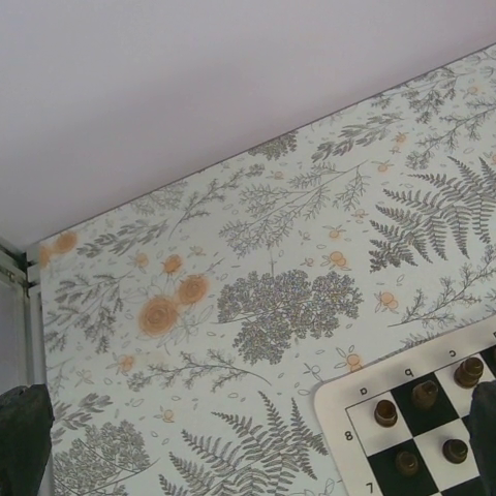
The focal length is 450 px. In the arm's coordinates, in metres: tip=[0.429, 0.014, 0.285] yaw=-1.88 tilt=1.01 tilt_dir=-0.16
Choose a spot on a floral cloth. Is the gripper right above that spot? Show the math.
Floral cloth: pixel (446, 198)
Where the gripper would land: (347, 488)
Error right in the picture: about 0.117 m
Error up in the picture: about 0.236 m
Picture right, in the arm's axes = (cos(yaw), sin(yaw)) = (cos(-1.88), sin(-1.88)) = (-0.304, -0.953)
Picture up, in the arm's axes = (-sin(yaw), cos(yaw)) = (0.953, -0.304)
Move = error right * picture right + error up * picture up = 0.117 * (-0.304, -0.953) + 0.236 * (0.953, -0.304) = (0.189, -0.183) m
Goal = tip + move = (0.429, 0.014) + (0.189, -0.183) = (0.618, -0.169) m
Length of the move = sqrt(0.189^2 + (-0.183)^2) = 0.263 m
Lined up (within 0.02 m)? 0.263 >= 0.02, so no
